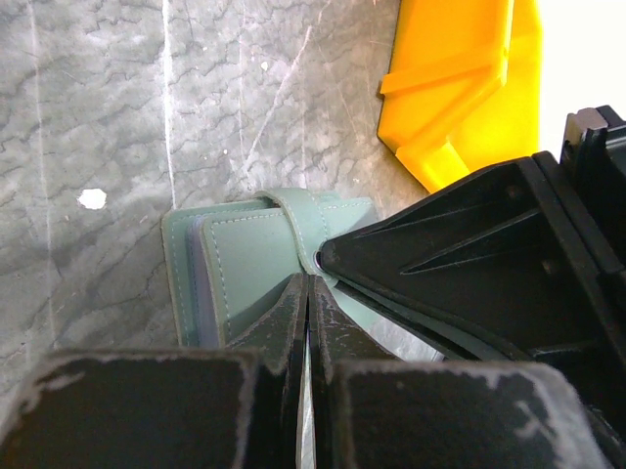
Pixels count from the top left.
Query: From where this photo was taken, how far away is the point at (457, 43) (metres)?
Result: 0.227
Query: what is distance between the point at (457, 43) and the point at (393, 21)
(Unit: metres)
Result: 0.066
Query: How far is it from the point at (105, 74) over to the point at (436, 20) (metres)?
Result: 0.215
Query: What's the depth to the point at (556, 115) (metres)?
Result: 0.475
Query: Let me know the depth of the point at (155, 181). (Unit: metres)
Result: 0.131
